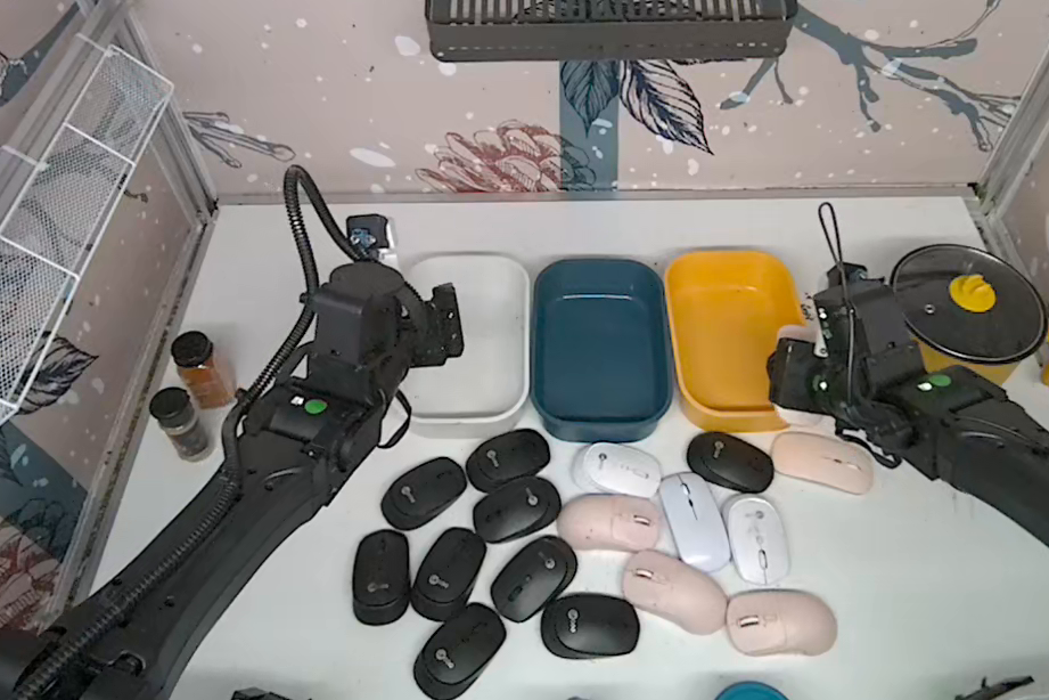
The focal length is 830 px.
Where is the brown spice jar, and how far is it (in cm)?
(206, 383), 96.8 cm
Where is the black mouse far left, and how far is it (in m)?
(382, 560), 0.864 m
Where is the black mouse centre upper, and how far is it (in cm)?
(519, 507), 89.6 cm
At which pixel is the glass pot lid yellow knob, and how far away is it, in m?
(973, 303), 0.925 m
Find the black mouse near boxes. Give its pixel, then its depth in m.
(716, 457), 0.928 m
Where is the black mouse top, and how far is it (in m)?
(508, 457), 0.940 m
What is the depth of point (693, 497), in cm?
90.7
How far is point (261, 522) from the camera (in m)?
0.633
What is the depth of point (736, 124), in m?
1.202
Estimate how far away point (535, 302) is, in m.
1.026
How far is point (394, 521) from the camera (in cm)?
90.0
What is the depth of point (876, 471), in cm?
95.0
